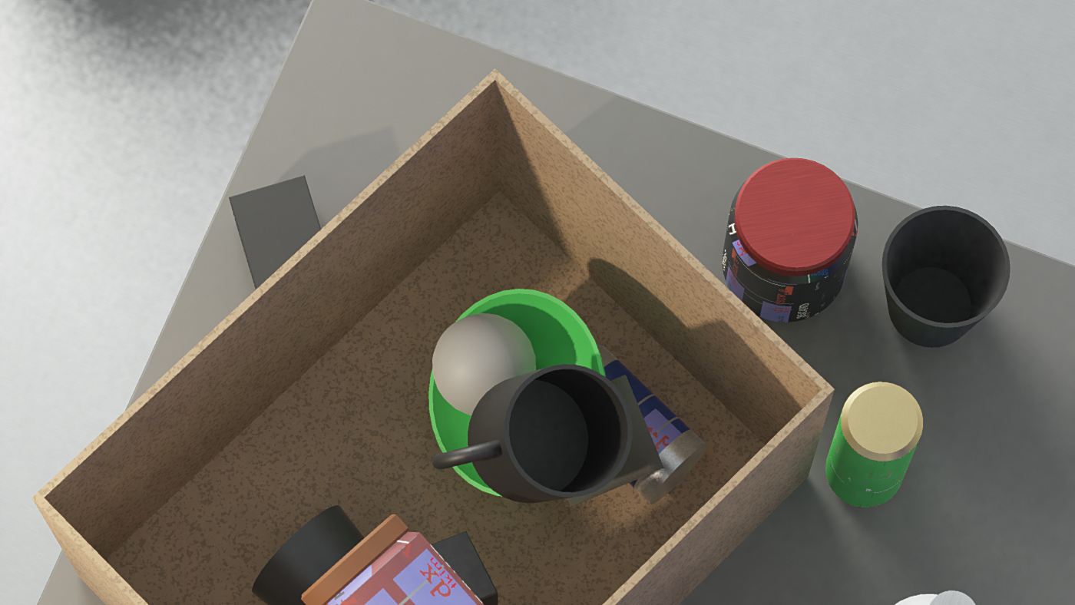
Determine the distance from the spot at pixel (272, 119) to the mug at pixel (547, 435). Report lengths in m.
0.35

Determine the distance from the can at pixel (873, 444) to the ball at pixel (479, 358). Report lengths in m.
0.26

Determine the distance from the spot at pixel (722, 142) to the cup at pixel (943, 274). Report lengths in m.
0.18

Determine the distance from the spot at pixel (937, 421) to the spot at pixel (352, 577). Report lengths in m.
0.47

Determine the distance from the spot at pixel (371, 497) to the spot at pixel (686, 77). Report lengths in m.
1.16

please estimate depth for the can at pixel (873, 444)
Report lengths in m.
2.18

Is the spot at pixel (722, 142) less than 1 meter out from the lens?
No

